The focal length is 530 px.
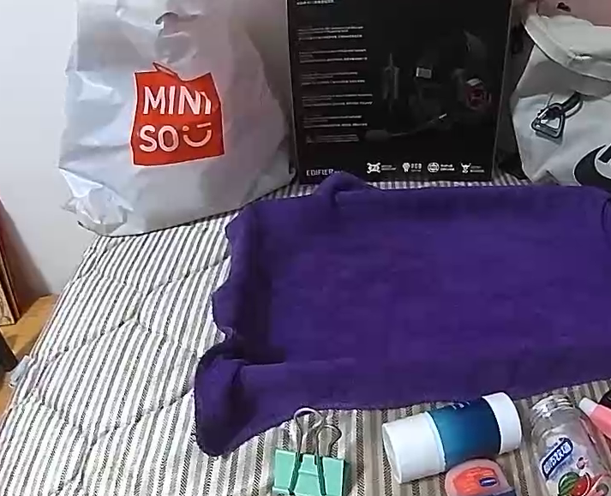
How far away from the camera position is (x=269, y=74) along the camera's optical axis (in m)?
0.53

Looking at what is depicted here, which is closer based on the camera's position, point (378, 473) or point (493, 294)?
point (378, 473)

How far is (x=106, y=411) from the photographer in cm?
35.5

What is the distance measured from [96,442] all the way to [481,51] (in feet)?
1.54

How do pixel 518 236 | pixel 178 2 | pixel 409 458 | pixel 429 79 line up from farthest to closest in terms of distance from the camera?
pixel 429 79, pixel 518 236, pixel 178 2, pixel 409 458

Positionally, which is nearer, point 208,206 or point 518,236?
point 518,236

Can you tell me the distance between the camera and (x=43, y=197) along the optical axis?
72.3 cm

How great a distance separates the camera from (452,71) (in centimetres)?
48.7

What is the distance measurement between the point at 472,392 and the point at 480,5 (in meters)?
0.36

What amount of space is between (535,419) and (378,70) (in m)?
0.36

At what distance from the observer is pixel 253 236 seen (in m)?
0.45

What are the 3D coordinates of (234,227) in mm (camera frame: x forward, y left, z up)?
(471, 64, 19)

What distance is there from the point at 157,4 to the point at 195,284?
240mm

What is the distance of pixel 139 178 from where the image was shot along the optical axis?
1.605 ft

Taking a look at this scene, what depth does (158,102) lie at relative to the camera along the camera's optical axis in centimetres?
44.9

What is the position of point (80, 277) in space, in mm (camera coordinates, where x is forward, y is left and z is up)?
(501, 230, -19)

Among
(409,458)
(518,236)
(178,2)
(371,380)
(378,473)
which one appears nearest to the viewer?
(409,458)

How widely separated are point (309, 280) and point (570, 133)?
11.61 inches

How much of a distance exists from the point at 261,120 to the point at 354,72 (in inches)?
3.93

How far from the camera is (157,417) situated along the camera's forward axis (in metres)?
0.34

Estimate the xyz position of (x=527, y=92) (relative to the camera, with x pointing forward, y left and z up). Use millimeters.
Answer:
(504, -221, 172)

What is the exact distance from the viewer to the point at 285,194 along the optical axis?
570 millimetres
